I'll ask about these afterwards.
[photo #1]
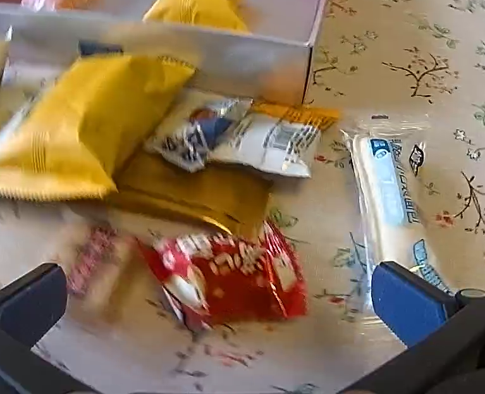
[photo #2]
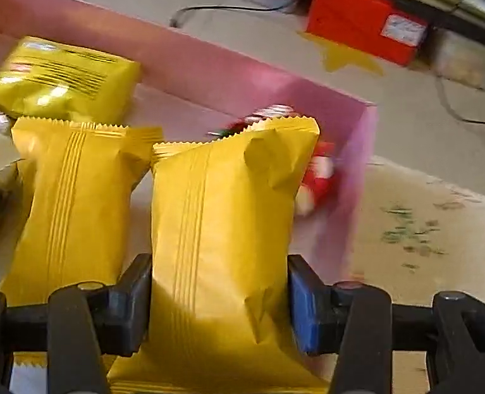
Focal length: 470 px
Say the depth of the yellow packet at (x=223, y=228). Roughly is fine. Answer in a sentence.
That's 5 inches.
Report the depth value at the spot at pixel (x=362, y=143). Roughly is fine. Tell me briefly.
9 inches, roughly.
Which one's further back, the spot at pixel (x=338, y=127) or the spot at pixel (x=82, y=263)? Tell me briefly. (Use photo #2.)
The spot at pixel (x=338, y=127), I'd say.
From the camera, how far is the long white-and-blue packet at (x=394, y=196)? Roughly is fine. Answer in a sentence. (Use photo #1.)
The camera is 8 inches from the long white-and-blue packet at (x=394, y=196).
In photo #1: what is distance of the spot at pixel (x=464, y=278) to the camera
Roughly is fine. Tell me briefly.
Close to 8 inches.
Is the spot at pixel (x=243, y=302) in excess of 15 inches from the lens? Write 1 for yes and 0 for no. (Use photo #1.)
0
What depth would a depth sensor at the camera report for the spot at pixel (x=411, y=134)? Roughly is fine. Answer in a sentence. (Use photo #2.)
I'd estimate 30 inches.
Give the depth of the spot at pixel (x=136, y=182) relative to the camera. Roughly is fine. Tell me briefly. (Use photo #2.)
7 inches.
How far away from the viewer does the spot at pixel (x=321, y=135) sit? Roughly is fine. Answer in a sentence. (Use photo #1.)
The spot at pixel (x=321, y=135) sits about 10 inches away.
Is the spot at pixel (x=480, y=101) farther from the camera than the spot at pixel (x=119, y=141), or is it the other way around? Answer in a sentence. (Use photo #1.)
I'd go with the spot at pixel (x=480, y=101).
